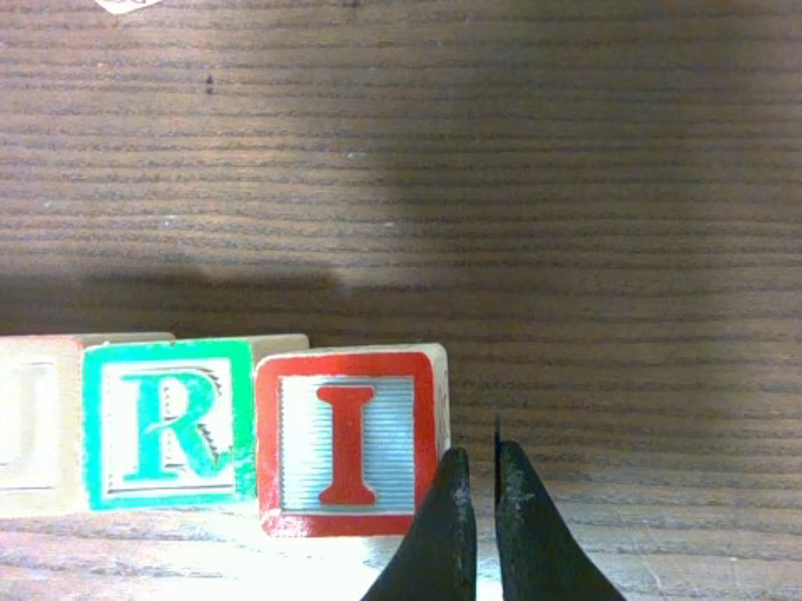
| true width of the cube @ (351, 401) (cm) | 3.1 |
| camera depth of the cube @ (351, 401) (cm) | 8.9 |
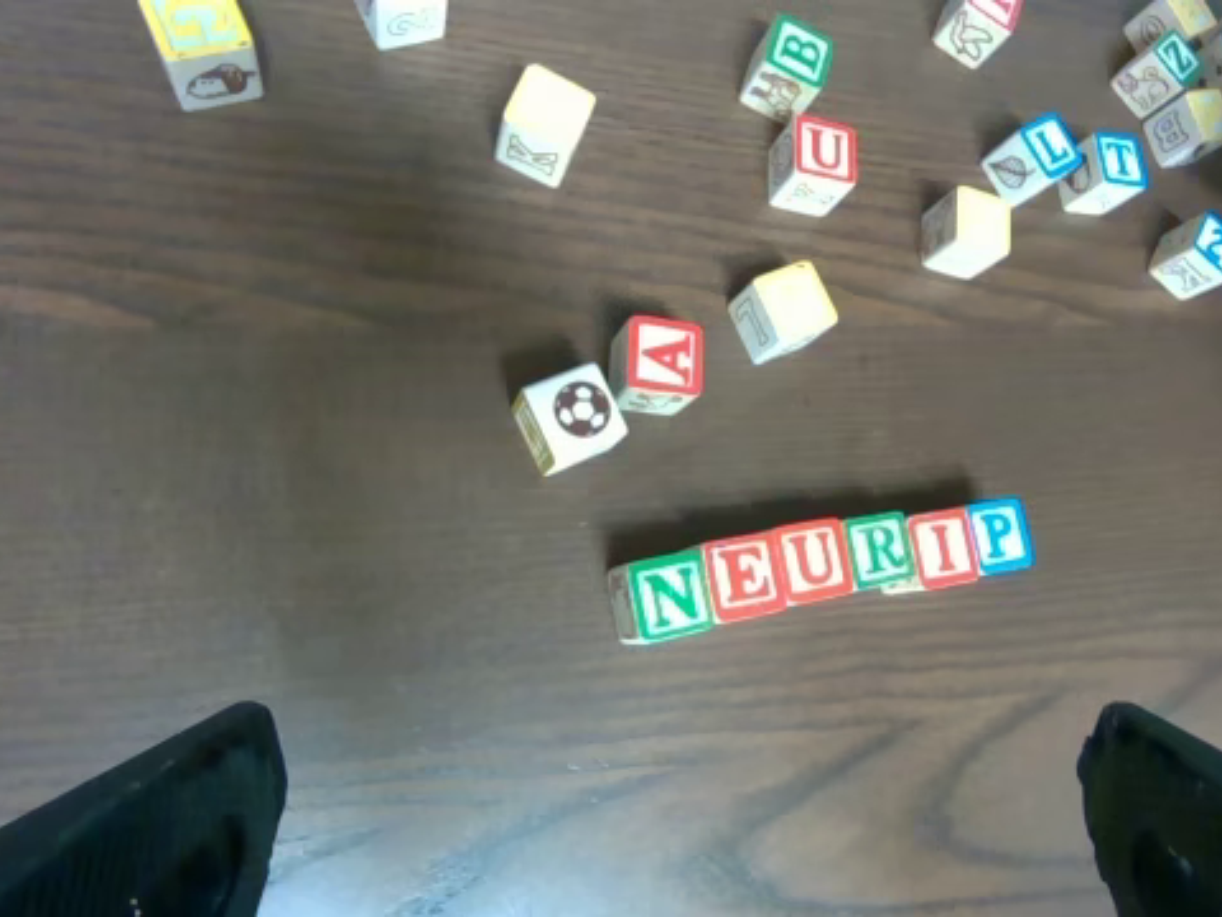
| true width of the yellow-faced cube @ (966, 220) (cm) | 4.0 |
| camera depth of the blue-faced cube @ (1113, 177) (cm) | 42.5 |
